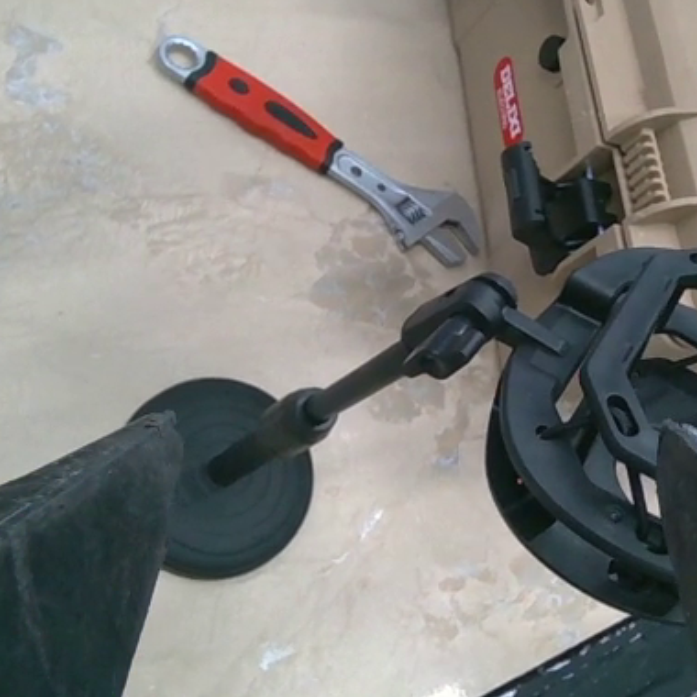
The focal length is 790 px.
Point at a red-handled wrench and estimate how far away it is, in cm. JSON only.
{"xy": [419, 210], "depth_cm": 57.0}
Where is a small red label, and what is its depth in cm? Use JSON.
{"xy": [510, 121], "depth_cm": 57.2}
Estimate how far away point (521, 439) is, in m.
0.195
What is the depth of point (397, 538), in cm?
48.2
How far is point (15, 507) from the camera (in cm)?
9.5
